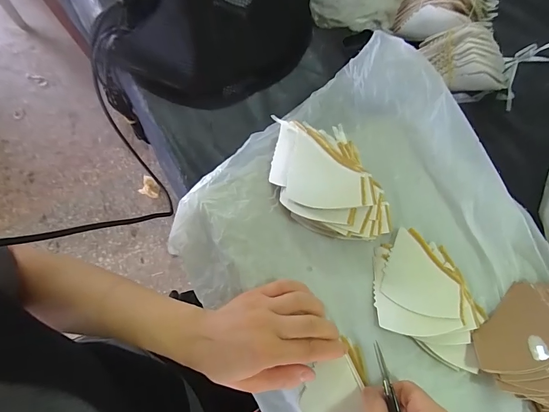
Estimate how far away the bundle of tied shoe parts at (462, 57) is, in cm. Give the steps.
Edges: (419, 51), (500, 51)
Actual size ~ 10.2 cm
Apparent size = 500 - 419 = 81 px
Focal length ~ 340 px
Distance = focal length * actual size / apparent size = 340 * 10.2 / 81 = 42.8 cm
